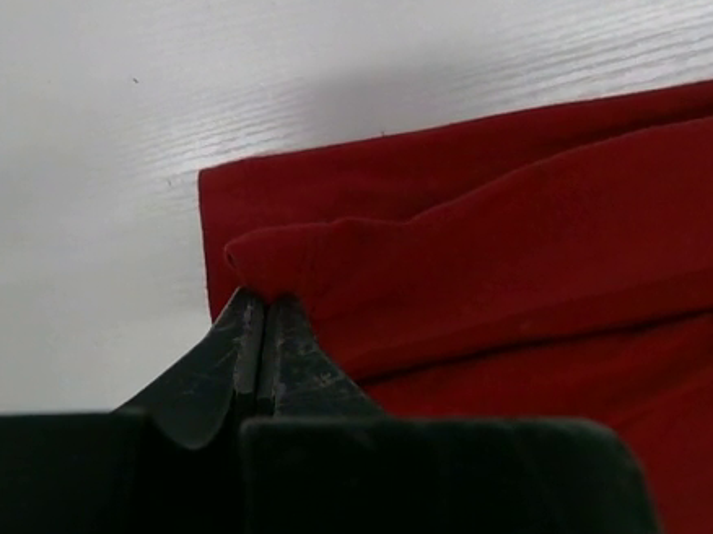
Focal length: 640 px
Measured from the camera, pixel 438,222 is 23.7 cm away.
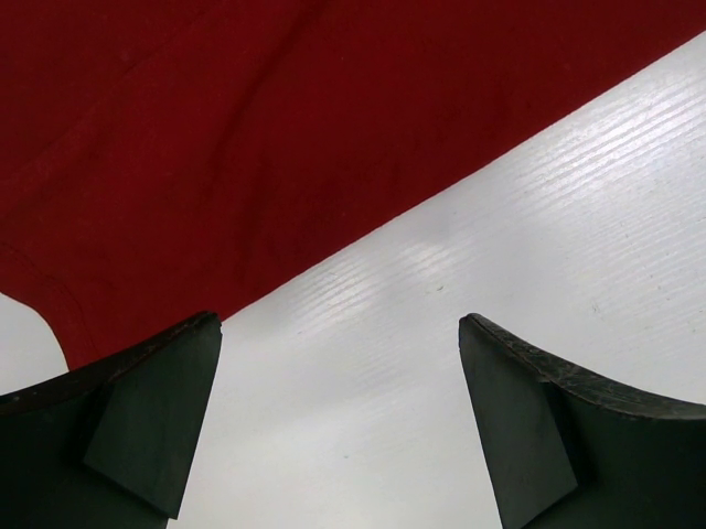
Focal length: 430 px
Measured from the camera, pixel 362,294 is 22.5 cm away.
